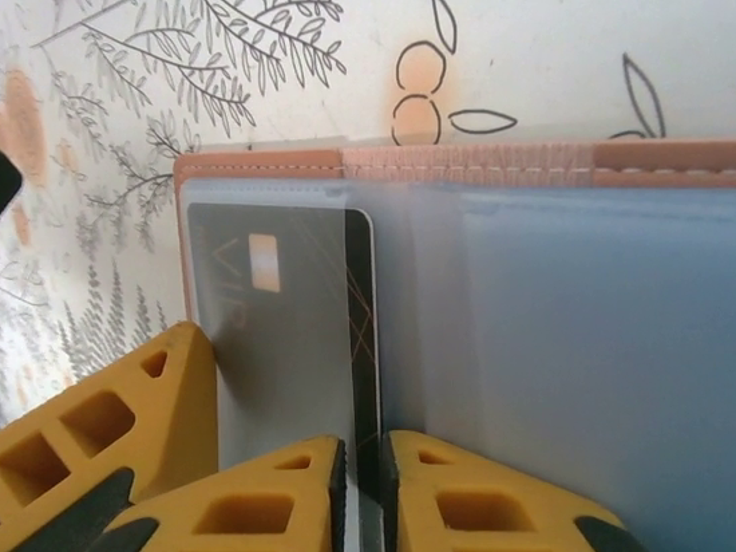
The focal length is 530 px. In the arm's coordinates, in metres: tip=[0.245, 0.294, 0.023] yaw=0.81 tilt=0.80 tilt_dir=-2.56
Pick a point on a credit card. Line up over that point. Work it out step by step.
Credit card: at (280, 335)
Spot straight below the gripper: (372, 454)
Offset right in the image ~ -0.024 m
Offset up in the image ~ 0.015 m
Image right, in the arm's axes = (cos(yaw), sin(yaw)) = (cos(0.81), sin(0.81)) = (0.689, 0.724)
Image up, in the arm's axes = (-sin(yaw), cos(yaw)) = (-0.724, 0.689)
Move = offset right * image right + offset up * image up = -0.024 * (0.689, 0.724) + 0.015 * (-0.724, 0.689) = (-0.027, -0.007) m
Target = tip + move = (0.245, 0.294) + (-0.027, -0.007) = (0.218, 0.287) m
Distance to move = sqrt((-0.027)**2 + (-0.007)**2) = 0.028 m
Lined up before moving (within 0.02 m)? 0.028 >= 0.02, so no
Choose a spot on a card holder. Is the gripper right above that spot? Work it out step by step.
Card holder: at (467, 161)
Spot straight below the gripper: (372, 454)
Offset right in the image ~ 0.014 m
Offset up in the image ~ 0.052 m
Image right, in the arm's axes = (cos(yaw), sin(yaw)) = (cos(0.81), sin(0.81)) = (0.689, 0.724)
Image up, in the arm's axes = (-sin(yaw), cos(yaw)) = (-0.724, 0.689)
Move = offset right * image right + offset up * image up = 0.014 * (0.689, 0.724) + 0.052 * (-0.724, 0.689) = (-0.028, 0.046) m
Target = tip + move = (0.245, 0.294) + (-0.028, 0.046) = (0.217, 0.340) m
Distance to move = sqrt((-0.028)**2 + 0.046**2) = 0.054 m
Lined up (within 0.02 m)? 0.054 >= 0.02, so no
